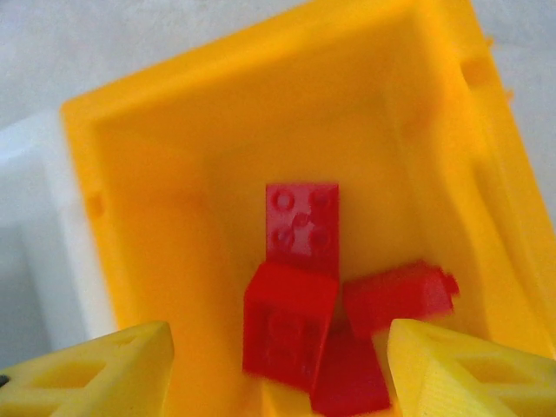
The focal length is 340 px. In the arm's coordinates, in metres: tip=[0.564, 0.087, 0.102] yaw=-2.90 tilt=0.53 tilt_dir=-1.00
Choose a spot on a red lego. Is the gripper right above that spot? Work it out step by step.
Red lego: at (288, 301)
Going straight down, the gripper lands at: (295, 308)
Gap right in the image ≈ -0.002 m
Gap up in the image ≈ 0.003 m
Image right, in the arm's axes = (cos(yaw), sin(yaw)) = (cos(-2.90), sin(-2.90)) = (-0.971, -0.239)
Image up, in the arm's axes = (-sin(yaw), cos(yaw)) = (0.239, -0.971)
Move = gap right × image right + gap up × image up = -0.002 × (-0.971, -0.239) + 0.003 × (0.239, -0.971) = (0.003, -0.002) m
Target = tip + move = (0.564, 0.087) + (0.003, -0.002) = (0.567, 0.085) m
Length of the move = √(0.003² + (-0.002)²) = 0.004 m
Lined up (within 0.02 m)? 0.004 < 0.02, so yes
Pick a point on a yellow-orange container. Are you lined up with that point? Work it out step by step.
Yellow-orange container: at (377, 97)
Going straight down, the gripper lands at: (295, 308)
Gap right in the image ≈ 0.034 m
Gap up in the image ≈ 0.088 m
Image right, in the arm's axes = (cos(yaw), sin(yaw)) = (cos(-2.90), sin(-2.90)) = (-0.971, -0.239)
Image up, in the arm's axes = (-sin(yaw), cos(yaw)) = (0.239, -0.971)
Move = gap right × image right + gap up × image up = 0.034 × (-0.971, -0.239) + 0.088 × (0.239, -0.971) = (-0.012, -0.094) m
Target = tip + move = (0.564, 0.087) + (-0.012, -0.094) = (0.552, -0.007) m
Length of the move = √((-0.012)² + (-0.094)²) = 0.095 m
Lined up (within 0.02 m)? 0.095 ≥ 0.02, so no
